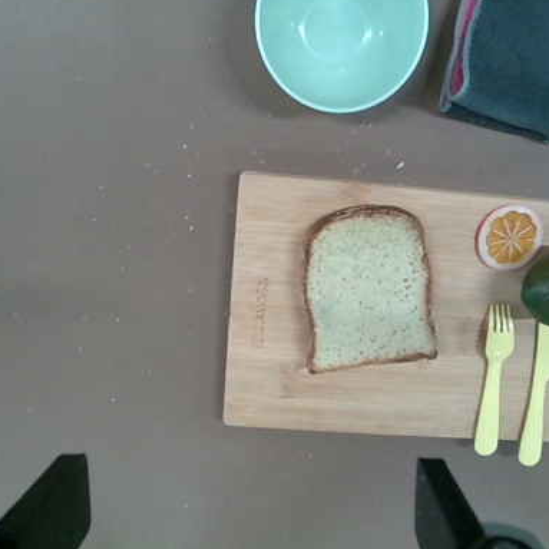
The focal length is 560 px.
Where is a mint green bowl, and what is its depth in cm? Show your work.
Pixel: (343, 19)
Opposite edges: (254, 18), (429, 18)
Span in pixels = 429 − 254 = 175 px
Actual span ≈ 12.1 cm
Distance from the camera = focal length × actual span / span in pixels = 560 × 12.1 / 175 = 38.7 cm
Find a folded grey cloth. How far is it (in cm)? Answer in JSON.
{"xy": [536, 32], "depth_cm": 42.0}
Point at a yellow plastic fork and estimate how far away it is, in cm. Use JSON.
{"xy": [493, 379], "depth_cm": 51.6}
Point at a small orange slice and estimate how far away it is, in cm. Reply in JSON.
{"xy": [508, 234], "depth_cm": 47.0}
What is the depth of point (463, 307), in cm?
49.6
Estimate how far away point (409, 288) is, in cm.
47.9
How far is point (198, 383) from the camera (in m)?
0.523
